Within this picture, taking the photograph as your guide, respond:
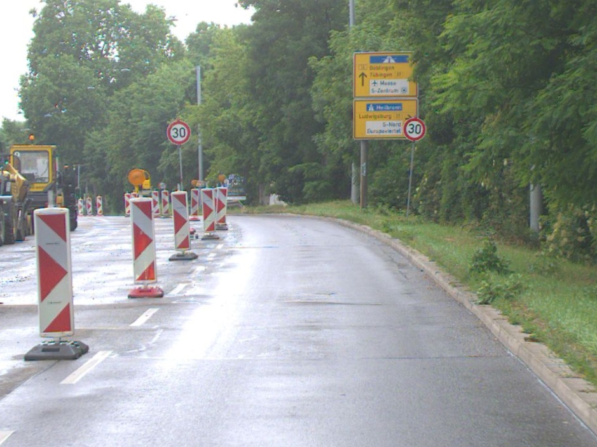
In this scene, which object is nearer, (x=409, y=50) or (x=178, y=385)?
(x=178, y=385)

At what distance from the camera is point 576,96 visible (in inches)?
1187

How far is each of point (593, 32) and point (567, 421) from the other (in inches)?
643

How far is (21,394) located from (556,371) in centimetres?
408

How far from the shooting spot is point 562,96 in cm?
3007

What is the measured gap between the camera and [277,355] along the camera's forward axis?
18202mm

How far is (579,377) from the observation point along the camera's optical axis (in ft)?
49.9

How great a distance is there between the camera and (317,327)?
836 inches

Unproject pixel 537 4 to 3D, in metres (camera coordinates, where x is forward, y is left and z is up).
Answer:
(29.92, -3.29, 3.00)

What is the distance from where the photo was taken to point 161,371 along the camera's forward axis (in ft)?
55.5

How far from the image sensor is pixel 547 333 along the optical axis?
19.0 meters

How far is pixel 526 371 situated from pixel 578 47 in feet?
50.1

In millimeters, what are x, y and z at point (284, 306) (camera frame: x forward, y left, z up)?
(24341, 156, -928)

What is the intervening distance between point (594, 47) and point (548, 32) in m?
3.00

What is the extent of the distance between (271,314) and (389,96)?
173 feet

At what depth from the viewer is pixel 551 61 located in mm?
30548

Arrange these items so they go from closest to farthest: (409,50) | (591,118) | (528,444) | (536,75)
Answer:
1. (528,444)
2. (591,118)
3. (536,75)
4. (409,50)

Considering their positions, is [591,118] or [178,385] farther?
[591,118]

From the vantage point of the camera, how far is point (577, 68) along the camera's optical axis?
103ft

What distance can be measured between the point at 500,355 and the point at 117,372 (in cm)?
347

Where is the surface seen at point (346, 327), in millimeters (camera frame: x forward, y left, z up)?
(21235, -465, -1009)

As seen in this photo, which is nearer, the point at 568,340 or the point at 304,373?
the point at 304,373

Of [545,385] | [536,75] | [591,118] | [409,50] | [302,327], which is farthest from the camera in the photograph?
[409,50]
